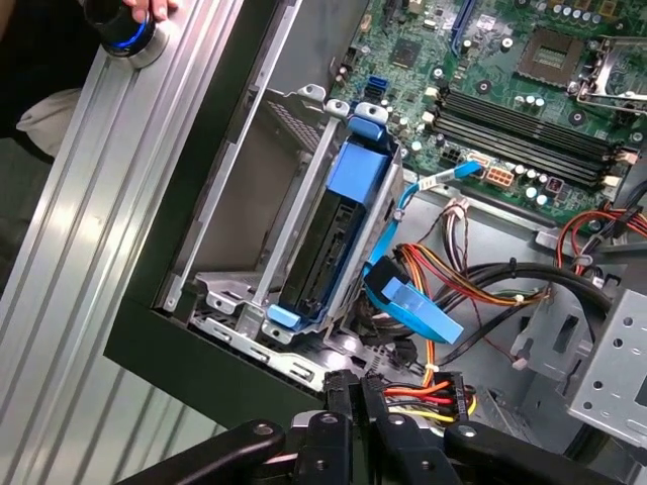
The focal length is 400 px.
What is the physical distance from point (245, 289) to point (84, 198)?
28.7 centimetres

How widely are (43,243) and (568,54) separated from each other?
538mm

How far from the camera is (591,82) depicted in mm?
304

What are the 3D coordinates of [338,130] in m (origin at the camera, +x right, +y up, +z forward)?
(0.008, 0.063, 0.215)

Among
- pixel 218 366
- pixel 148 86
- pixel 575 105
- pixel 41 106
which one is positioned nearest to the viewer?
pixel 218 366

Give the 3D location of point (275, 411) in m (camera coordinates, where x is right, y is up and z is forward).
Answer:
(-0.023, -0.079, 0.192)

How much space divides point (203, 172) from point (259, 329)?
8.9cm

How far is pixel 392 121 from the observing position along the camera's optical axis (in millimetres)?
342

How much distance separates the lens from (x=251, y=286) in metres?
0.259

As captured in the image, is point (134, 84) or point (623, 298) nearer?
point (623, 298)

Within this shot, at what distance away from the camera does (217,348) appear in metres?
0.200

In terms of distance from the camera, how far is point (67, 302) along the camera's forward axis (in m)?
0.427

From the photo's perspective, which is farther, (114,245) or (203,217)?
(114,245)

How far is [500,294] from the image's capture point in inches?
12.40

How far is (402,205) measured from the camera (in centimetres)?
28.7

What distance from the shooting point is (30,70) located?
636 millimetres

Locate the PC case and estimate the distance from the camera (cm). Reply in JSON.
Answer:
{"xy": [202, 343], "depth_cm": 20.2}

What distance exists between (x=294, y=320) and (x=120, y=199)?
307mm
